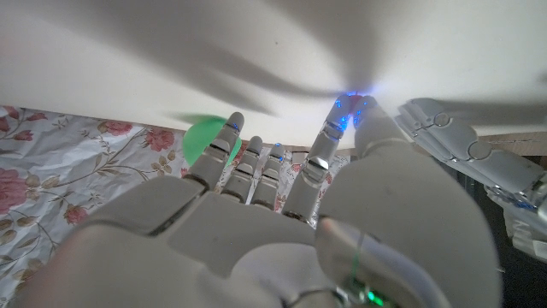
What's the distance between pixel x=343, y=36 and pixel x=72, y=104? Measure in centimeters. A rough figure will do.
31 centimeters

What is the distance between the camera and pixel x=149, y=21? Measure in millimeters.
87 millimeters

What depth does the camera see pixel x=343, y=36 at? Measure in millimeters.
87 millimeters

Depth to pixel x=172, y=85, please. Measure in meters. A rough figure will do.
0.16 meters

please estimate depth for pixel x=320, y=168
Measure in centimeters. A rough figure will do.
12 centimeters

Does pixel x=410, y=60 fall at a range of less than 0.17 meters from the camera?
yes

